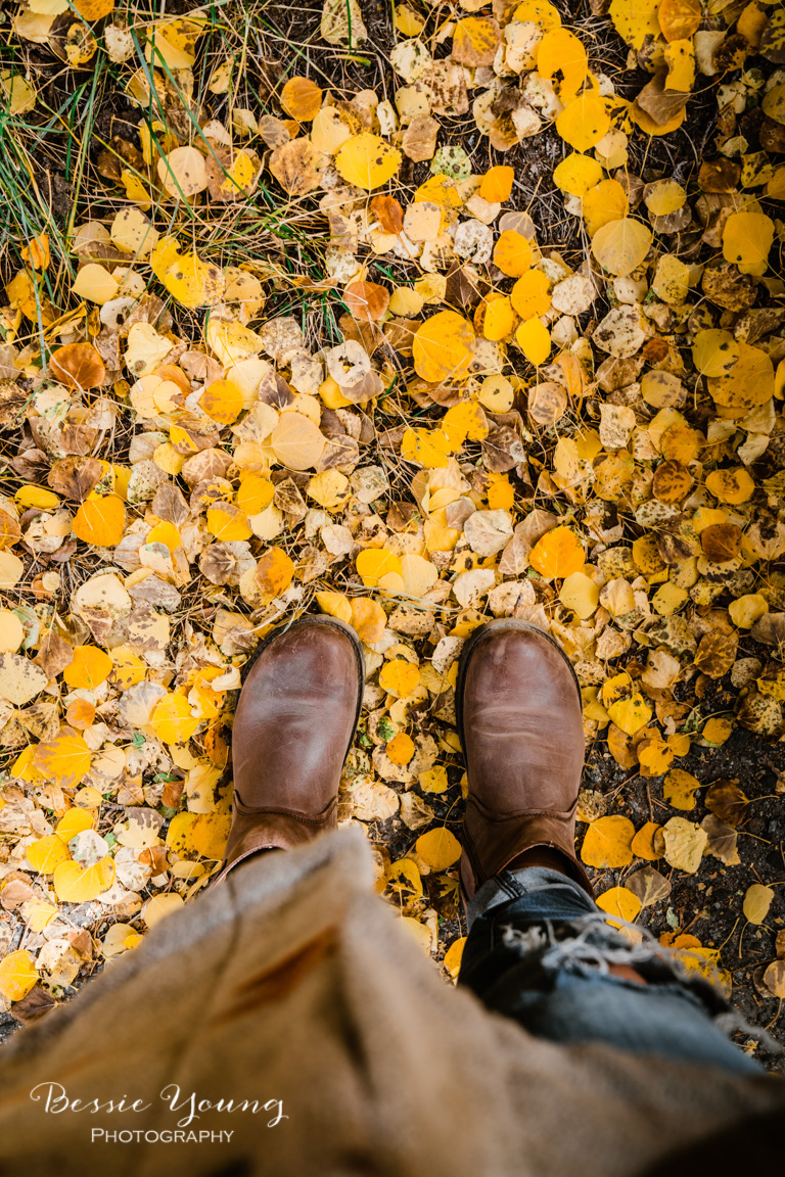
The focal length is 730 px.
distance from camera to the surface at (463,693) - 25 in
camera range to the brown leather boot at (519,750) - 24 in
estimated depth of the blue denim pant leg - 16 in
measured distance the yellow aspen leaf at (444,347) to the pair of boots at (490,730) - 13 in
point-to-point distance the brown leather boot at (519,750)–the blue denim pant leg at (574,980) - 9 in
